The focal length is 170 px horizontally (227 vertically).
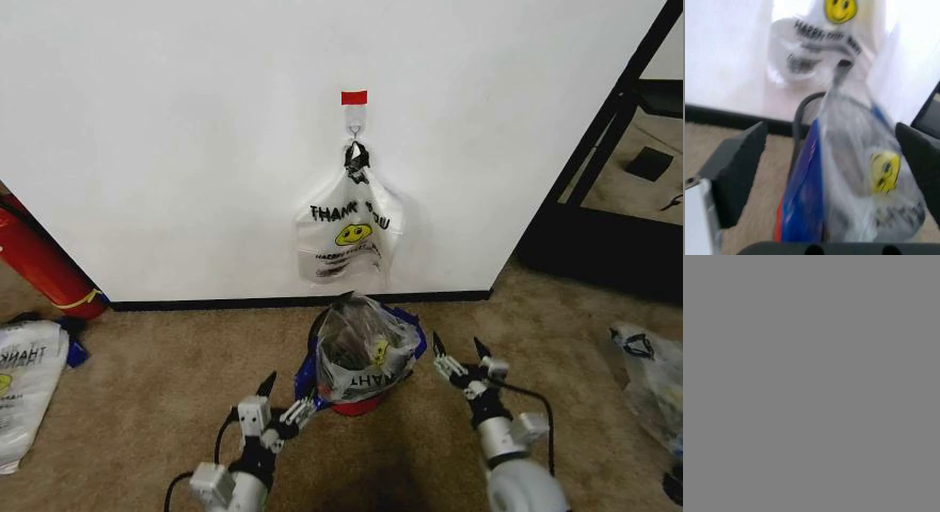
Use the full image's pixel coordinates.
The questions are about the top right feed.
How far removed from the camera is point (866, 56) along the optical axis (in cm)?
43.5

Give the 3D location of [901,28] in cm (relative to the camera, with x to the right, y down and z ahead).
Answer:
(27.1, -22.3, 50.8)

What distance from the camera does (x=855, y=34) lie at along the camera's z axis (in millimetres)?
453

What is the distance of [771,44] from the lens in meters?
0.397

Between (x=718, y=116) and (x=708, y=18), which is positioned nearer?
(x=708, y=18)

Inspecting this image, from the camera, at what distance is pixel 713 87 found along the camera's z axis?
47.9 centimetres

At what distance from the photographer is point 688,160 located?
450 millimetres

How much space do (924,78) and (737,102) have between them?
662 millimetres

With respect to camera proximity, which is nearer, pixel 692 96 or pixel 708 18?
pixel 708 18

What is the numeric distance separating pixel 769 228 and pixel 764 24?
373 millimetres

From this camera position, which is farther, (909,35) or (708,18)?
(909,35)

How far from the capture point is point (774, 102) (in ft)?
1.779

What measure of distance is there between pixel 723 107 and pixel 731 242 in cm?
28.4

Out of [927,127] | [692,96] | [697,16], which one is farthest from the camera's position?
[927,127]

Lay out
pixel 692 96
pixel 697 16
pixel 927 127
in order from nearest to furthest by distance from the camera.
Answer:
pixel 697 16, pixel 692 96, pixel 927 127

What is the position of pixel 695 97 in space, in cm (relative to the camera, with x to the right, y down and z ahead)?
(-32.2, -6.2, 48.2)

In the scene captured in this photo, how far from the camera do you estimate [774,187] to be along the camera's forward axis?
0.491 meters

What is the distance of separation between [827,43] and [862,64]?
102mm

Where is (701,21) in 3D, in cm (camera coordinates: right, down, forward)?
(-25.2, -18.0, 39.4)

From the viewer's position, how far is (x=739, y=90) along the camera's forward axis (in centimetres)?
49.9

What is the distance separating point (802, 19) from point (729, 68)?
0.723ft

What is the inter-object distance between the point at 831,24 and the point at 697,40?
12.71 inches

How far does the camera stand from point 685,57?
42.5cm
